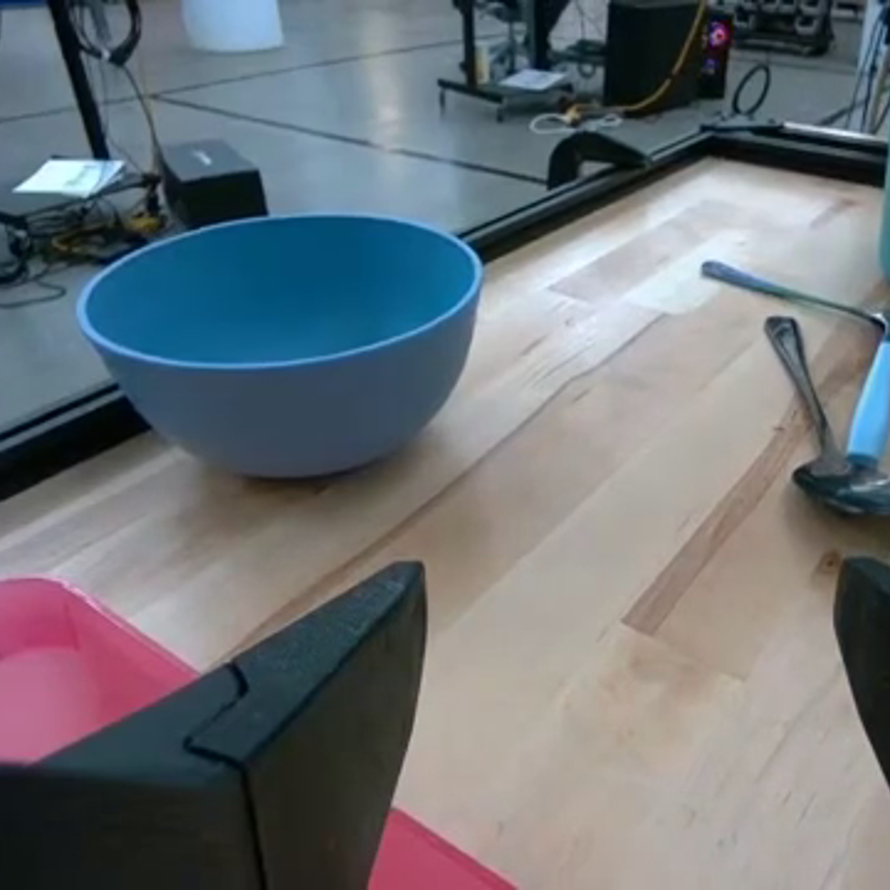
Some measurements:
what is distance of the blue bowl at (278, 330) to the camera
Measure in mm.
Approx. 372 mm.

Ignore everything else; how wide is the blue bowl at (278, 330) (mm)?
Approx. 126 mm.

